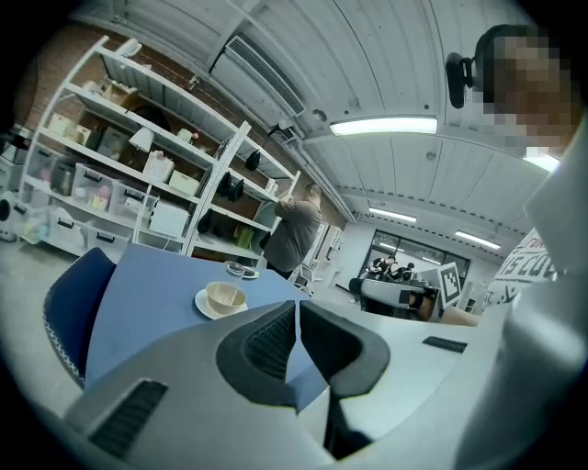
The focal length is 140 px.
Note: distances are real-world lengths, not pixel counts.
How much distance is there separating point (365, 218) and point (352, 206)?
725mm

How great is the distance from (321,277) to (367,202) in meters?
2.62

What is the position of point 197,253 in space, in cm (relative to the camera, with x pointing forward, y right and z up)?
(167.6, -132.9, -28.9)

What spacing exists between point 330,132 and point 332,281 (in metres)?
4.53

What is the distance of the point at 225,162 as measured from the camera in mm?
1233

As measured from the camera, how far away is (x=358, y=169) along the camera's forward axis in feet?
8.56

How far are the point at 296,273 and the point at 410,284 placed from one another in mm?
2708

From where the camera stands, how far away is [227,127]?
1160 millimetres

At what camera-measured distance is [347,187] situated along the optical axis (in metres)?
3.60

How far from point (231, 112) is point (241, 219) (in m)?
1.64

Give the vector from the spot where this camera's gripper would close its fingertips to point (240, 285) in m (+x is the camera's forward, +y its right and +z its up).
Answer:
(0.418, -0.231, -0.161)

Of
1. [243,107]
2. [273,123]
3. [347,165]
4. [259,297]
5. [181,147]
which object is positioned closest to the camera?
[259,297]

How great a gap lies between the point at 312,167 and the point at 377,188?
1.64 metres

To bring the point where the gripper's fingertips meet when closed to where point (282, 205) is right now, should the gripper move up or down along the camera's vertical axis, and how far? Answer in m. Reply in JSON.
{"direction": "up", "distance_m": 0.297}

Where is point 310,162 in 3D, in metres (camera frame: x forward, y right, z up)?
(2.412, 0.303, 1.323)

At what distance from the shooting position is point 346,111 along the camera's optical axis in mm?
1447

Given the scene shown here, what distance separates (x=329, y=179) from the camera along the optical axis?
364.5 centimetres

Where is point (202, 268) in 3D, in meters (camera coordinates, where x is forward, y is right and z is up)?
(0.501, -0.378, -0.147)

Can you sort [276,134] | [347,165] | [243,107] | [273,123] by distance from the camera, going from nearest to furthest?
1. [243,107]
2. [273,123]
3. [276,134]
4. [347,165]

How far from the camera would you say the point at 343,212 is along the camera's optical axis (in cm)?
454.3

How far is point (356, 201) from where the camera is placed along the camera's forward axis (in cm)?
412.1

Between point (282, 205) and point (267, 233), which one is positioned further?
point (267, 233)

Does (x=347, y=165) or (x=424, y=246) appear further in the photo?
(x=424, y=246)

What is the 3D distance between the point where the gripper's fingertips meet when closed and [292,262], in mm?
1247

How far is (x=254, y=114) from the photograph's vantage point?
1.70 metres

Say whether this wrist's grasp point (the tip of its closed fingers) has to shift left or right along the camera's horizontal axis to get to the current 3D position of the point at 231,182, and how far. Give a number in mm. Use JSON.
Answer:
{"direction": "left", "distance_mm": 656}
